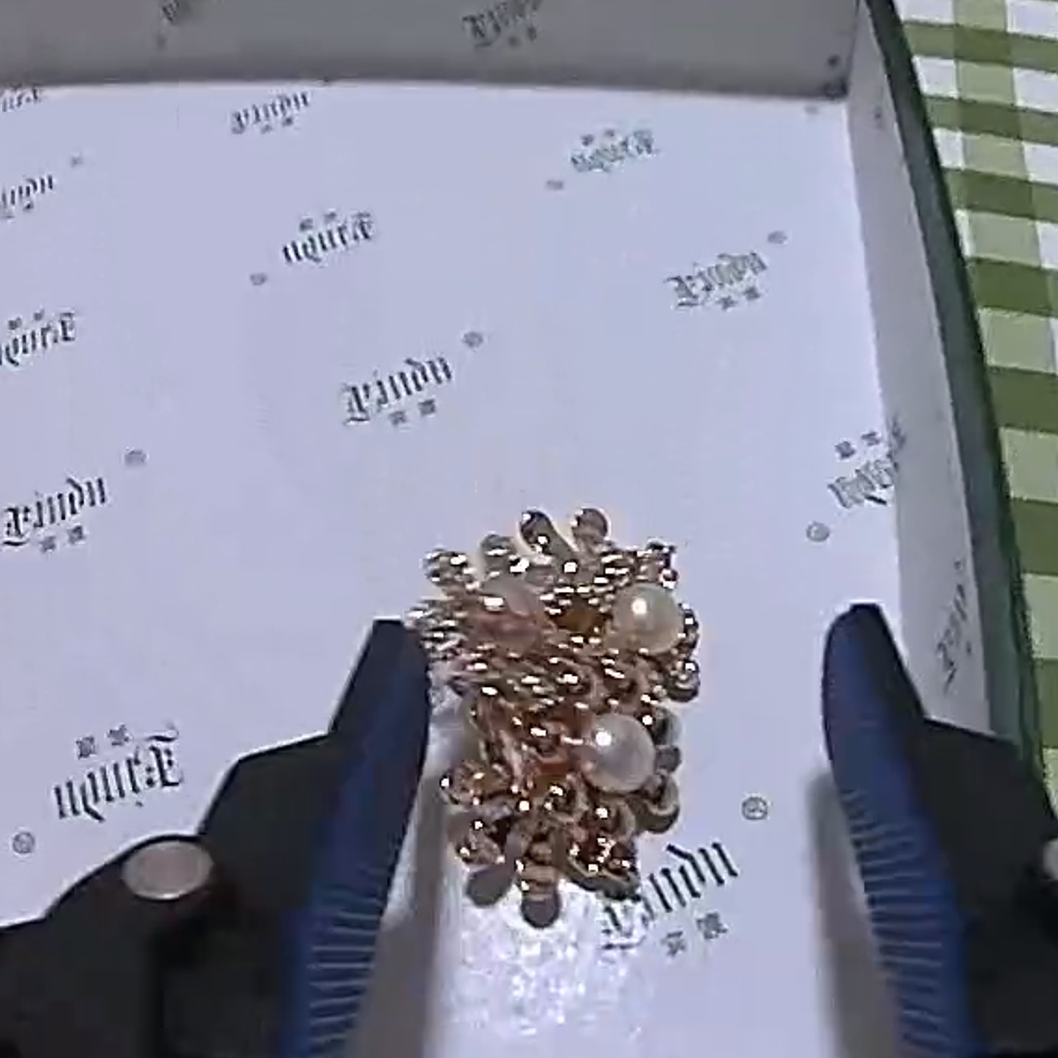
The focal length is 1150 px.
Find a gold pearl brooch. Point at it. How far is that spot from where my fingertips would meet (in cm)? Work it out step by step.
Where the fingertips would meet: pixel (626, 683), depth ≈ 12.9 cm
Gold pearl brooch: pixel (567, 641), depth ≈ 13.8 cm
Forward = object depth - fingertip depth = 13.8 - 12.9 = 0.9 cm
Right of the fingertips ≈ -0.7 cm
Down from the fingertips ≈ -0.3 cm
Distance = √(forward² + right² + down²) = √(0.9² + (-0.7)² + (-0.3)²) = 1.2 cm
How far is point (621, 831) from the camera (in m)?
0.129
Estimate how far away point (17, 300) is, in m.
0.198
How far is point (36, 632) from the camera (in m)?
0.149
